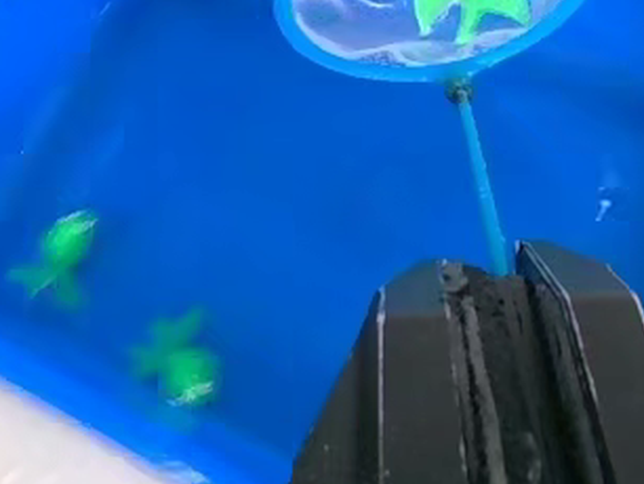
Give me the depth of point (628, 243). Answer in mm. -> 251mm
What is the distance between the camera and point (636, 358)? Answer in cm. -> 6.4cm
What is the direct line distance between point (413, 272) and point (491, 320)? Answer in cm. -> 0.9cm
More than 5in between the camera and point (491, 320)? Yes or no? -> no
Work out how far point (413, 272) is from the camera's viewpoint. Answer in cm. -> 8.0cm
